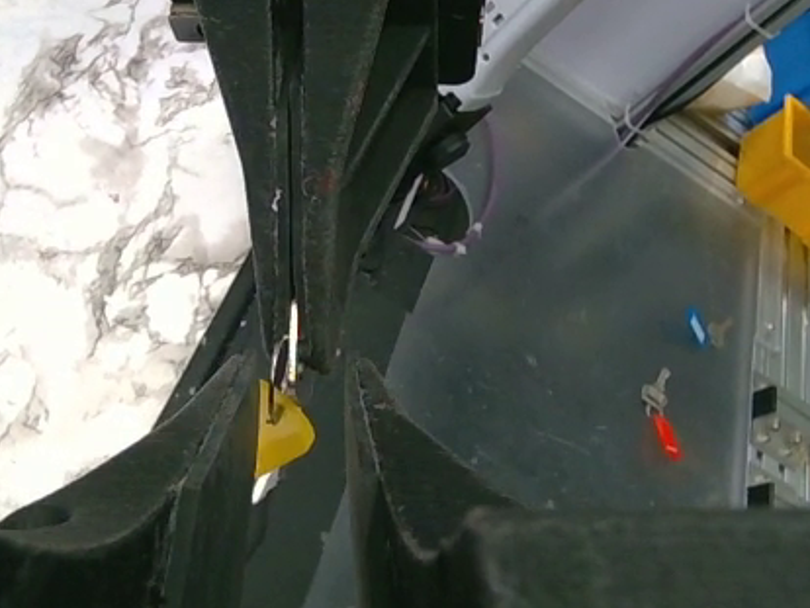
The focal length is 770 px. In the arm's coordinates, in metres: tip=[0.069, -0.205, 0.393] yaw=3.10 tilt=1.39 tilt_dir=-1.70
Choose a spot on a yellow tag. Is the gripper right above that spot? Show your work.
Yellow tag: at (286, 434)
Spot straight below the gripper: (64, 589)
Gap right in the picture ≈ 0.007 m
Gap up in the picture ≈ -0.004 m
Picture right, in the arm's axes = (cos(yaw), sin(yaw)) = (cos(3.10), sin(3.10)) = (-0.999, 0.042)
Picture up, in the arm's axes = (-sin(yaw), cos(yaw)) = (-0.042, -0.999)
Move = gap right × picture right + gap up × picture up = 0.007 × (-0.999, 0.042) + (-0.004) × (-0.042, -0.999) = (-0.007, 0.004) m
Target = tip + move = (0.069, -0.205) + (-0.007, 0.004) = (0.062, -0.201) m
Length of the move = √((-0.007)² + 0.004²) = 0.008 m
Lined up (within 0.02 m)? 0.008 < 0.02, so yes
